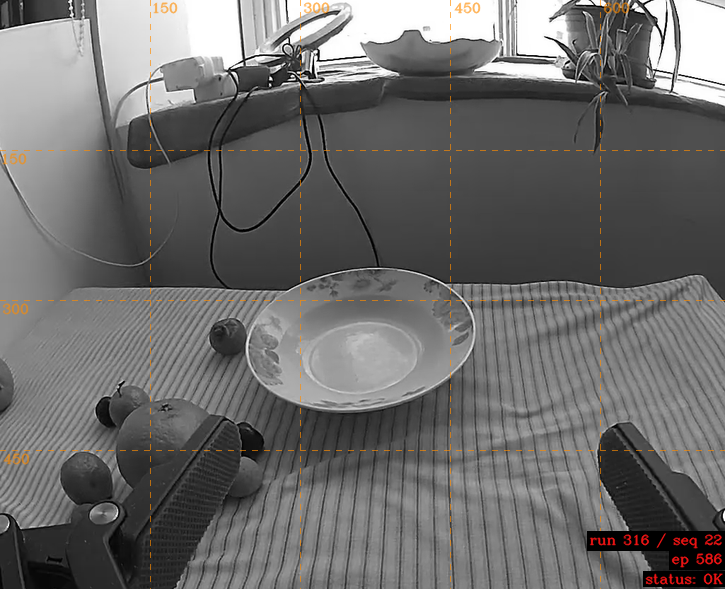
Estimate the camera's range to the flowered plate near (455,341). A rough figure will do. Approximately 13 in.
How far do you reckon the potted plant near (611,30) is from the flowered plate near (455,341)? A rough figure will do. Approximately 16 in.
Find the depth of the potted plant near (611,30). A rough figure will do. Approximately 15 in.
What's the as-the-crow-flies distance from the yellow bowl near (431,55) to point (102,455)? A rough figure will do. Approximately 21 in.
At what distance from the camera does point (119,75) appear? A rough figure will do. Approximately 23 in.
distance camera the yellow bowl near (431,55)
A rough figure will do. Approximately 19 in.
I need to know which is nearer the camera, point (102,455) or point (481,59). Point (102,455).
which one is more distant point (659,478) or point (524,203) Point (524,203).
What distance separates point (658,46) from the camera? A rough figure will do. Approximately 15 in.
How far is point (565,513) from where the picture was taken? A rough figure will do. Approximately 8 in.
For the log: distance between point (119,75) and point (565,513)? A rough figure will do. Approximately 32 in.
